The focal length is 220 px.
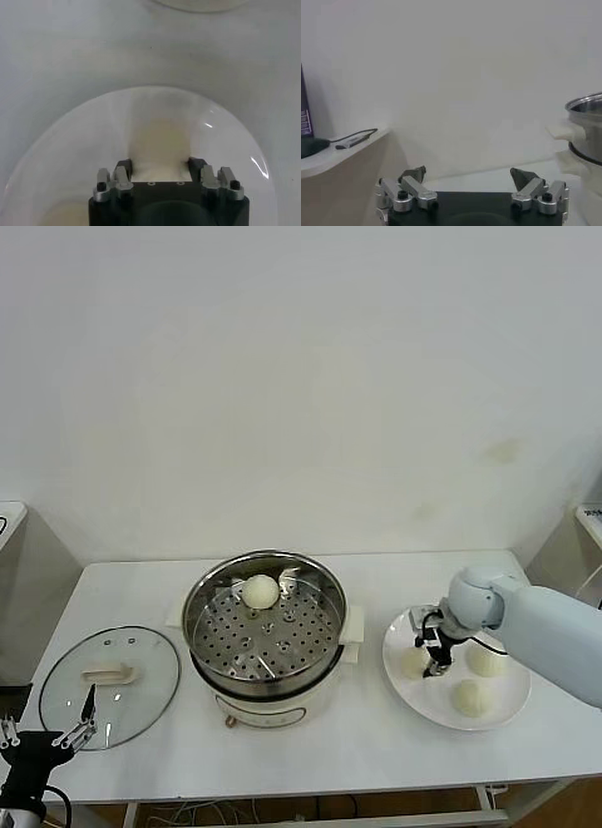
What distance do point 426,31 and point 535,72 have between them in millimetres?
362

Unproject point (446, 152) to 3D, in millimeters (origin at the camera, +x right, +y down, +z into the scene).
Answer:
(-16, 134, 734)

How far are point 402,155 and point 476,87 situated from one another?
0.340 metres

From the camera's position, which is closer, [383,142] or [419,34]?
[419,34]

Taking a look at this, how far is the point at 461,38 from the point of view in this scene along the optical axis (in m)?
0.682

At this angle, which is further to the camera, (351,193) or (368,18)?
(351,193)

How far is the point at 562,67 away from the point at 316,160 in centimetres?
69.4

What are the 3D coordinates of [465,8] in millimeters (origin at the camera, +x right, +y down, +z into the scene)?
(44, -317, 669)

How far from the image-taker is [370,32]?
2.347 ft

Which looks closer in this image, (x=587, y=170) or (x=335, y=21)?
(x=587, y=170)

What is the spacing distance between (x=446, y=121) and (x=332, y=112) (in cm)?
39.7

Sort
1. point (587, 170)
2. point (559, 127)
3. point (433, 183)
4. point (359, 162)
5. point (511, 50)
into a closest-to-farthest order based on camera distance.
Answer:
point (587, 170) < point (559, 127) < point (511, 50) < point (433, 183) < point (359, 162)

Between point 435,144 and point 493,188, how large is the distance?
23.9 centimetres

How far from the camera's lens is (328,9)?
28.55 inches

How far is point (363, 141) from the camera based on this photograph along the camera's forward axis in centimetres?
56.9

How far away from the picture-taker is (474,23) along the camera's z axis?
67.1 centimetres

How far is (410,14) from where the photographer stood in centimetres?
69.2

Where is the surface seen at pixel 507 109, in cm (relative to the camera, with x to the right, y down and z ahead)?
(17.7, -1.0, 69.1)

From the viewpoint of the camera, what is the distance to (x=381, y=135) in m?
0.674

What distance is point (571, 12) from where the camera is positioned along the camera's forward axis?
2.074ft

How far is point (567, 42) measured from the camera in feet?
2.111

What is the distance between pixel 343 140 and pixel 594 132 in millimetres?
623

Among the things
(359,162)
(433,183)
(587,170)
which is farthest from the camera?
(359,162)
